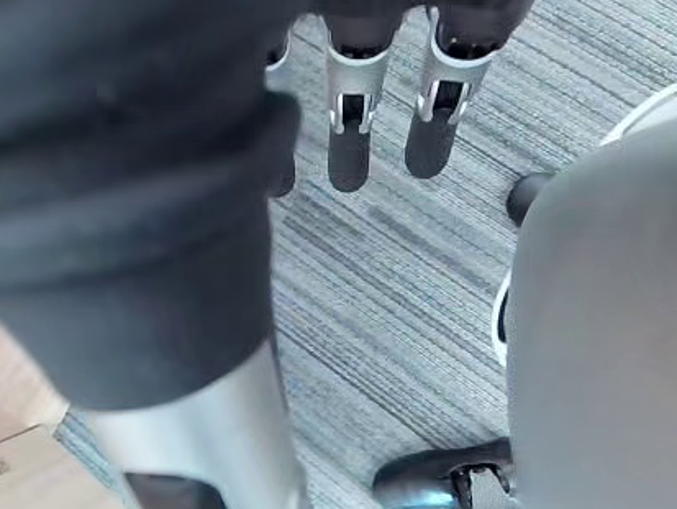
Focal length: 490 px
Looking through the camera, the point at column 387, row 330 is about 24 in away.
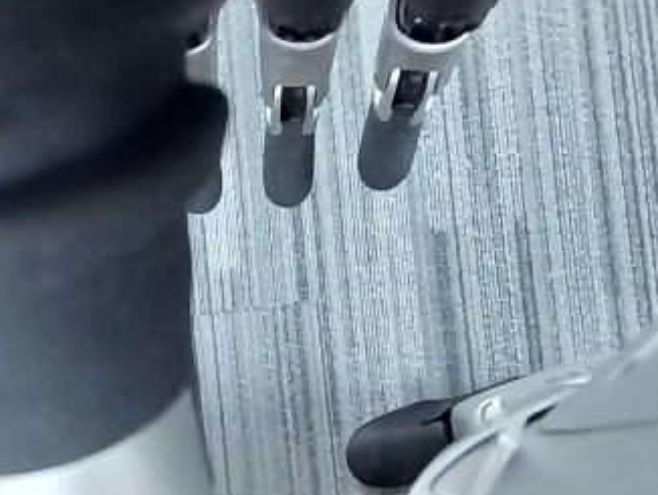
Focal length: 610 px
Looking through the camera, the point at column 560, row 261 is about 23 in away.
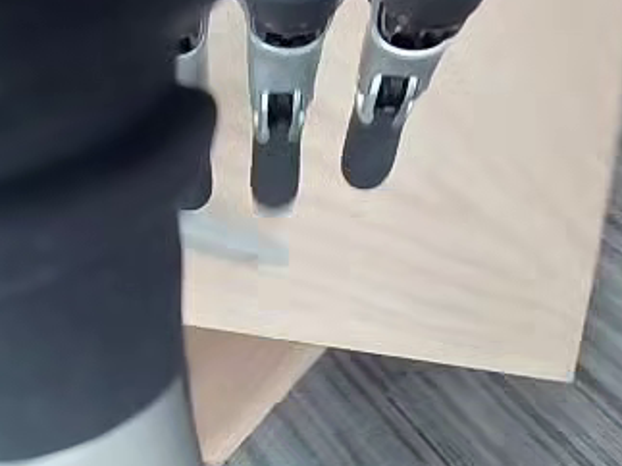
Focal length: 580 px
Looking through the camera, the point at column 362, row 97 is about 6 in away.
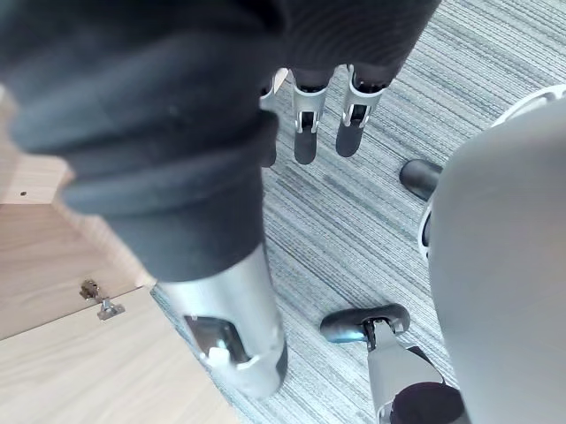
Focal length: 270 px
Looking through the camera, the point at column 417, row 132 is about 21 in away.
